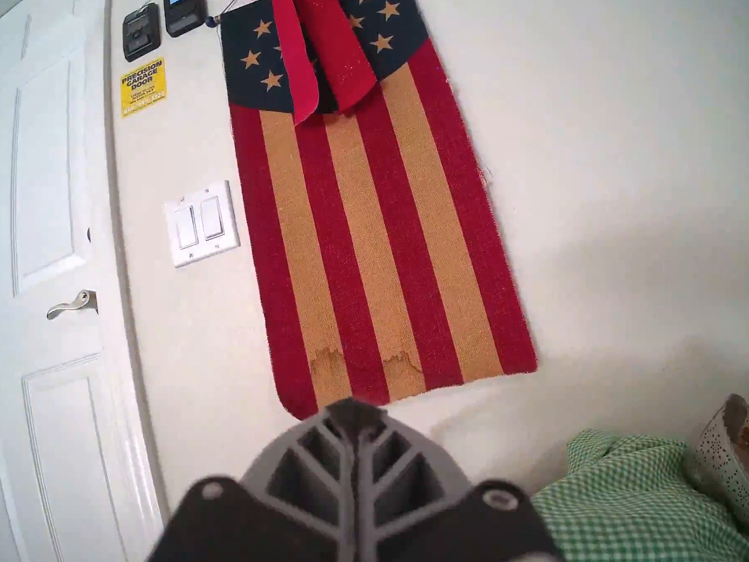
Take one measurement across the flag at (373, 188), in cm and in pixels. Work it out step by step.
Actual size ≈ 34.0 cm
Edges: (249, 227), (475, 158)
Apparent size = √((475 − 249)² + (227 − 158)²) = 236 px
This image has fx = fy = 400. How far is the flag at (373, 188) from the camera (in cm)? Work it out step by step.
Distance from the camera = focal length × actual size ÷ apparent size = 400 × 34.0 ÷ 236 = 57.6 cm
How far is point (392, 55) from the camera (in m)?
0.595
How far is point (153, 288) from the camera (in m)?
0.638
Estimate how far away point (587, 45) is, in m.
0.541
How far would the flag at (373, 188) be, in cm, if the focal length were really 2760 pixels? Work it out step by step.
Distance from the camera = focal length × actual size ÷ apparent size = 2760 × 34.0 ÷ 236 = 397.6 cm
